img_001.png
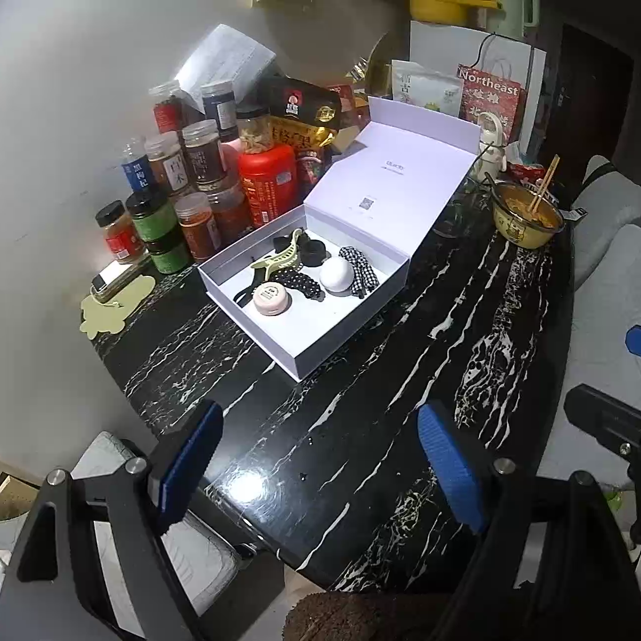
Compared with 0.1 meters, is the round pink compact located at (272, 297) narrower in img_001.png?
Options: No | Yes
Yes
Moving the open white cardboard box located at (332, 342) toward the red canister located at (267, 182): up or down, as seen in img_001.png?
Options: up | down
up
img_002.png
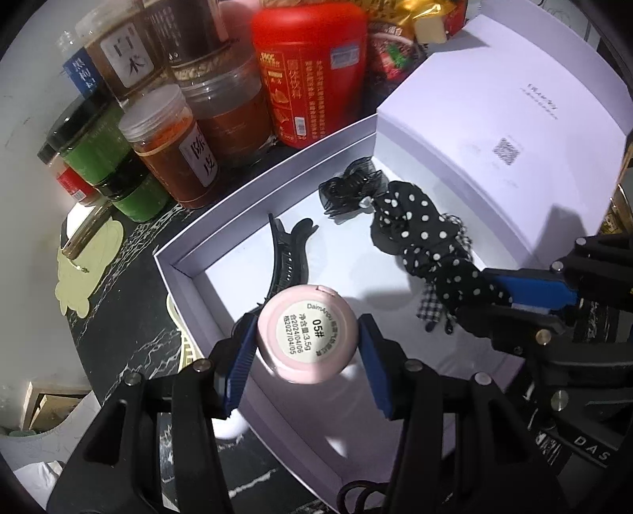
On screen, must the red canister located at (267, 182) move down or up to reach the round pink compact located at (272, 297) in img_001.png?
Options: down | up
down
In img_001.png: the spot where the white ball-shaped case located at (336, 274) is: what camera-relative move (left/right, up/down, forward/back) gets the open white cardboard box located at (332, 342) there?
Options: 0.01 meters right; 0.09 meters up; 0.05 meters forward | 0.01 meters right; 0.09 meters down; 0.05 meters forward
0.01 meters right; 0.09 meters up; 0.05 meters forward
